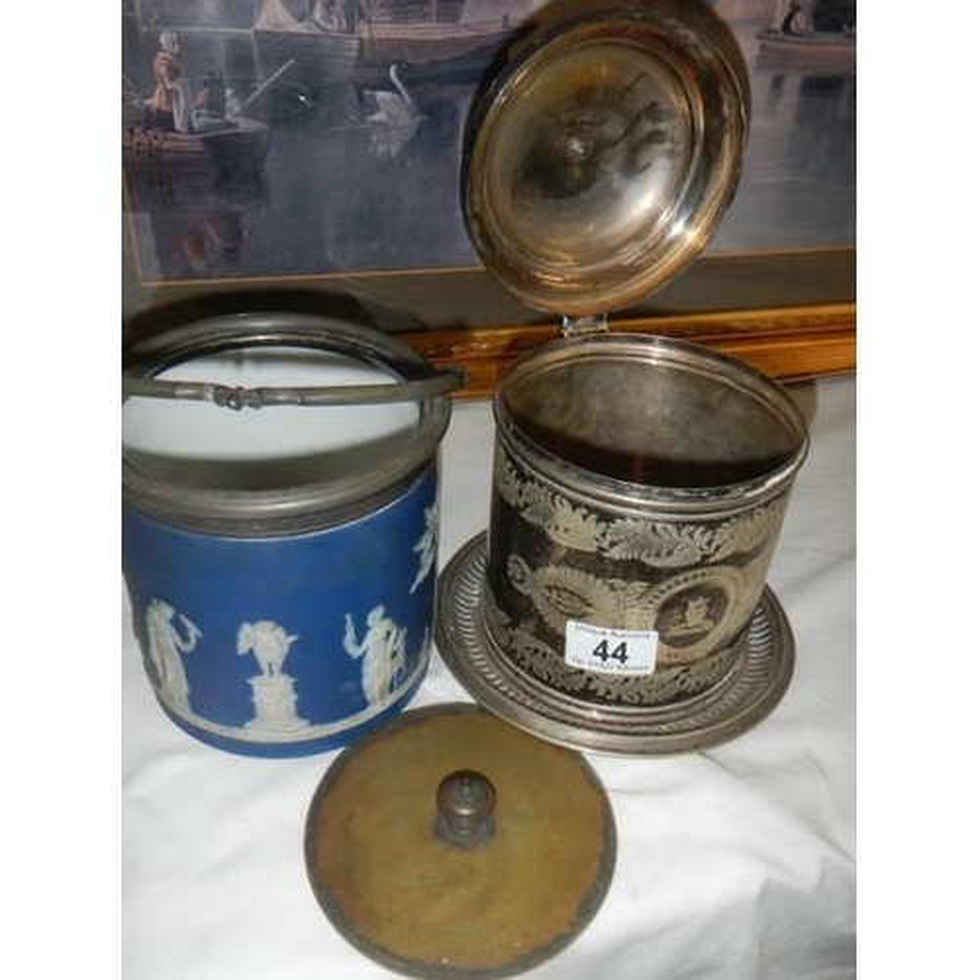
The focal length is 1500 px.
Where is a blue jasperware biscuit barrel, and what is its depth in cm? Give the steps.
Pixel: (283, 526)
Endpoints: (279, 314), (283, 753)
Span in pixels = sqrt((283 - 279)^2 + (753 - 314)^2) = 439 px
Real span: about 16.5 cm
Distance = focal length * real span / span in pixels = 1500 * 16.5 / 439 = 56.4 cm
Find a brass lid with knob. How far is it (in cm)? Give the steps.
Pixel: (459, 845)
Endpoints: (306, 833), (612, 857)
Span in pixels = sqrt((612 - 306)^2 + (857 - 833)^2) = 307 px
Real span: about 11.3 cm
Distance = focal length * real span / span in pixels = 1500 * 11.3 / 307 = 55.2 cm
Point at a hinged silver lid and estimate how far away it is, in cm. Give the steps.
Pixel: (604, 161)
Endpoints: (514, 291), (694, 32)
Span in pixels = sqrt((694 - 514)^2 + (291 - 32)^2) = 315 px
Real span: about 13.7 cm
Distance = focal length * real span / span in pixels = 1500 * 13.7 / 315 = 65.2 cm
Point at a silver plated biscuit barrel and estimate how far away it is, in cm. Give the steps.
Pixel: (622, 412)
Endpoints: (604, 18), (634, 753)
Span in pixels = sqrt((634 - 604)^2 + (753 - 18)^2) = 736 px
Real span: about 30.9 cm
Distance = focal length * real span / span in pixels = 1500 * 30.9 / 736 = 63.0 cm
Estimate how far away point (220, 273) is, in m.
0.72
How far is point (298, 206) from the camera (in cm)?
71.0
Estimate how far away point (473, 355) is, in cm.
75.9
